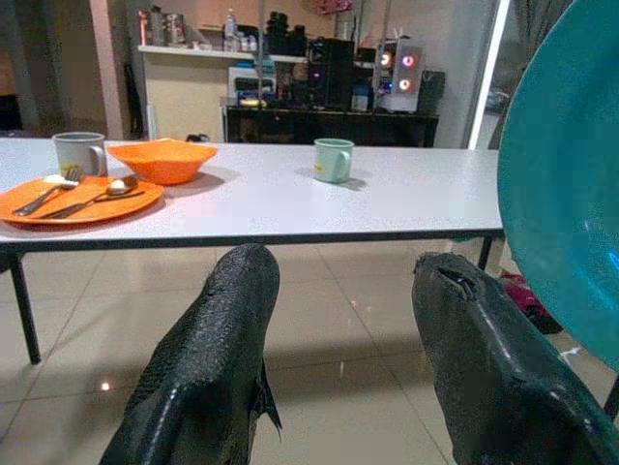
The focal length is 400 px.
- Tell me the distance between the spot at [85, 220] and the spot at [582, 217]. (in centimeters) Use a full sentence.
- A string stretched from the spot at [85, 220] to the spot at [582, 217] would measure 52.8 cm.
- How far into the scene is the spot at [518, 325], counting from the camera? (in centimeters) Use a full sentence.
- The camera's distance to the spot at [518, 325] comes out to 6.6 cm.
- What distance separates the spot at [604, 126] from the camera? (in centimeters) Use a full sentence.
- Seen from the camera, the spot at [604, 126] lies at a depth of 16.6 cm.
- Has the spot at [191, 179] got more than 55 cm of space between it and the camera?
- yes
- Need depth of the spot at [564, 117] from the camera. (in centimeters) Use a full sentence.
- The camera is separated from the spot at [564, 117] by 17.0 cm.
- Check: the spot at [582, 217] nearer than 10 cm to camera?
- no
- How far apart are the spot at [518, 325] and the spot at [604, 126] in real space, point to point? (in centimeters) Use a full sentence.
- A string stretched from the spot at [518, 325] to the spot at [604, 126] would measure 14.7 cm.
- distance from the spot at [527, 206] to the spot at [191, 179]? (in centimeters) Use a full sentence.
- The spot at [527, 206] and the spot at [191, 179] are 66.5 cm apart.
